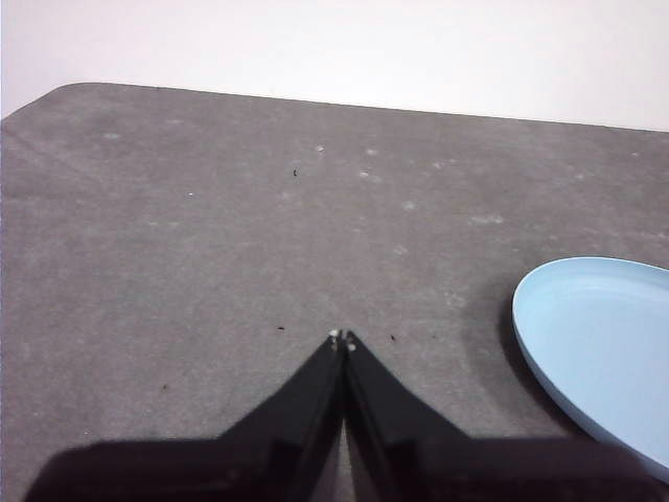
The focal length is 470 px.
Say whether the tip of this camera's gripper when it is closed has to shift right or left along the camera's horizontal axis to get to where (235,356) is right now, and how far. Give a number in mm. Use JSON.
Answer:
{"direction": "left", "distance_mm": 63}

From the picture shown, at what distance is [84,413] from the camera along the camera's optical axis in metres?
0.238

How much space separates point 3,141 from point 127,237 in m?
0.247

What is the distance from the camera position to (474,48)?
708mm

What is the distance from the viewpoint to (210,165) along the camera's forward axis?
1.637ft

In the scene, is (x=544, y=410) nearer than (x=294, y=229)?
Yes

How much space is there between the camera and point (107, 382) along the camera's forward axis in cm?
25.5

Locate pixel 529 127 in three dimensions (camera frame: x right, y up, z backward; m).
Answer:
(0.290, 0.194, -0.741)

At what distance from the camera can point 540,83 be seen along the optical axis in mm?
741

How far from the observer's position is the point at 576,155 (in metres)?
0.653

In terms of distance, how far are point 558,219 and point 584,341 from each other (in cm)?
19.4

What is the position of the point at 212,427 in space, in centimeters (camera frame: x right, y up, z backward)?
(-6.5, -8.8, -23.9)

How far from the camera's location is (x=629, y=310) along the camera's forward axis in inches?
13.97

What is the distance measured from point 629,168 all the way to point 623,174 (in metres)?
0.027

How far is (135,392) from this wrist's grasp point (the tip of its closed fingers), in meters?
0.168

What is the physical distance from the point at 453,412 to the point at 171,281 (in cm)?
20.4

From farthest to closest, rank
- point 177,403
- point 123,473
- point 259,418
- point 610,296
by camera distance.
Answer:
point 610,296, point 177,403, point 259,418, point 123,473

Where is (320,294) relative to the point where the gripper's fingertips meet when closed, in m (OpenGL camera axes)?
(-0.016, -0.003, -0.204)

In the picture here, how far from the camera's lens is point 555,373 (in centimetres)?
29.3

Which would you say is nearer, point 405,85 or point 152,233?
point 152,233

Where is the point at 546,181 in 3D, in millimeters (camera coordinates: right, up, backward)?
(240, 83, -562)

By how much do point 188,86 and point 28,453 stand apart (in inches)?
24.10

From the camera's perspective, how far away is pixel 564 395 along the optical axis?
253 millimetres

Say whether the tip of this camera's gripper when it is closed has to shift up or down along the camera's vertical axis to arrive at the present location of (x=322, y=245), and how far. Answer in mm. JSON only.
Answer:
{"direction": "up", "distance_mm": 32}

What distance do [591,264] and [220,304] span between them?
0.915 ft

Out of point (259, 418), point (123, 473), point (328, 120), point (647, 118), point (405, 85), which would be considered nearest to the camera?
point (123, 473)

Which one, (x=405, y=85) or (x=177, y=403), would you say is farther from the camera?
(x=405, y=85)
